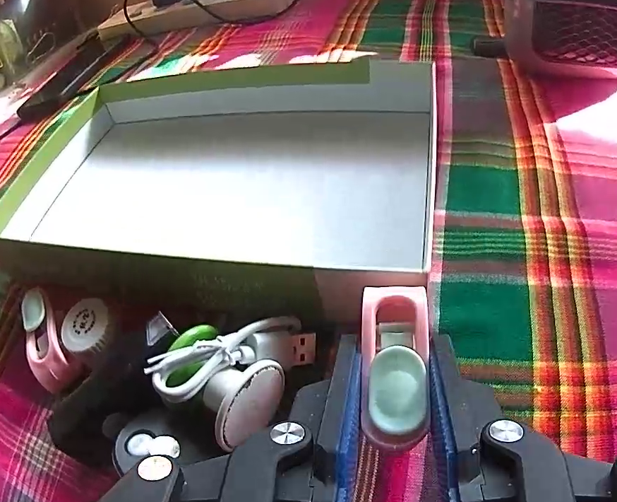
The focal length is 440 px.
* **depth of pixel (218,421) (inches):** 4.8
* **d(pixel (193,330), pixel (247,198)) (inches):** 3.9
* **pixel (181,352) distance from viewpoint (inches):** 5.2
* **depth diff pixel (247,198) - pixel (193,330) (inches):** 3.2
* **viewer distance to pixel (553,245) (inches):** 6.7
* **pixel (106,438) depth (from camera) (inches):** 5.5
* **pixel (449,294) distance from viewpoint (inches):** 6.6
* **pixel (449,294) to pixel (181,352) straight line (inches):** 4.1
